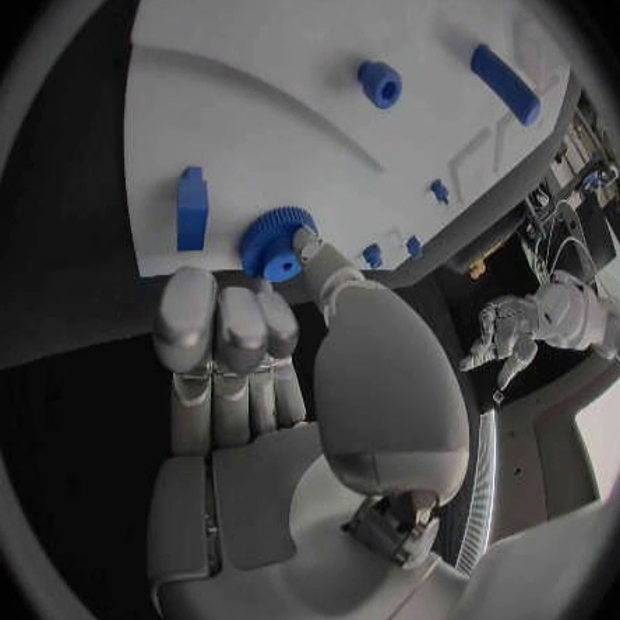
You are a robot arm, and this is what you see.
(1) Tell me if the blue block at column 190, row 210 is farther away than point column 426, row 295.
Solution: no
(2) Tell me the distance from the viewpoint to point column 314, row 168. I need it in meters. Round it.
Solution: 0.10 meters
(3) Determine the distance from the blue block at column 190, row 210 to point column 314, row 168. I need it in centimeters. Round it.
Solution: 7 centimeters
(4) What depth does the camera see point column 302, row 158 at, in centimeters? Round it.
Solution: 9 centimeters
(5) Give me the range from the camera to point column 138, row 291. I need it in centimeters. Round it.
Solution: 11 centimeters
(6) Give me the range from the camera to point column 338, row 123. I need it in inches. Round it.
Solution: 3 inches
